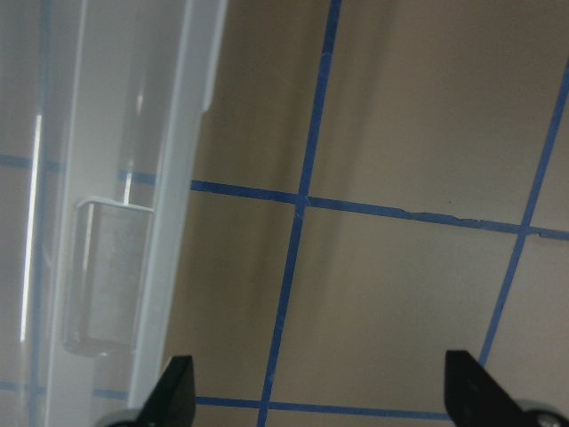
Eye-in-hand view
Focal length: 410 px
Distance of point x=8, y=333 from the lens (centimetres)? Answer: 41.4 cm.
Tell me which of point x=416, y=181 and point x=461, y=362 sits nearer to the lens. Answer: Point x=461, y=362.
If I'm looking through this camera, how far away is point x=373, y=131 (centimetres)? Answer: 39.4 cm.
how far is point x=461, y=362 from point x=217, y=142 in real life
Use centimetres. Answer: 30.0 cm.
